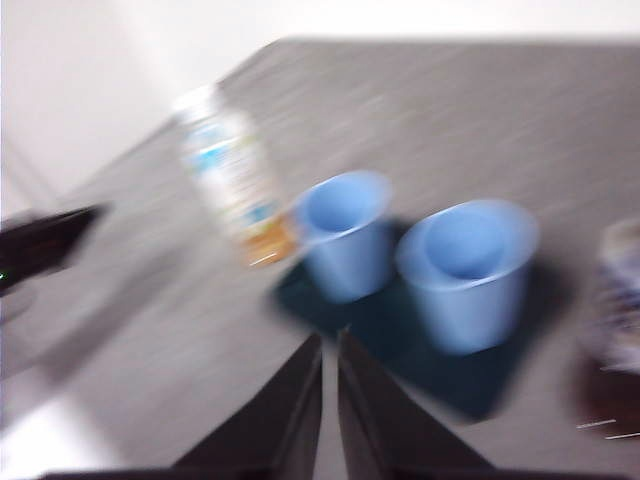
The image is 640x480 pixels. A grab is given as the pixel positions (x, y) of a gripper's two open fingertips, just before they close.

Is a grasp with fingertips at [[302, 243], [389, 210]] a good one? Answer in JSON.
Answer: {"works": true}

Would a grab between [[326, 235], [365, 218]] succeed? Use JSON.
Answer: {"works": false, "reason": "misses"}

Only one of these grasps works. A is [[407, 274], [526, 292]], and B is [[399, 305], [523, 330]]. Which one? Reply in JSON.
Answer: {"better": "A", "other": "slips"}

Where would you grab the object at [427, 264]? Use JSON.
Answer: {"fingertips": [[409, 271], [528, 261]]}

